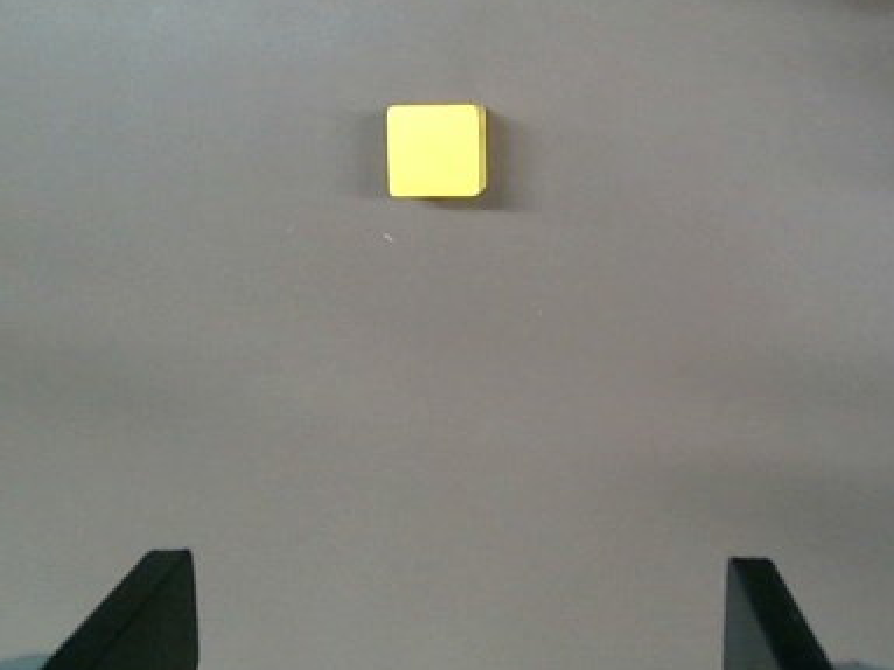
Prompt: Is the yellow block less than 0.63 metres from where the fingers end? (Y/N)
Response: Y

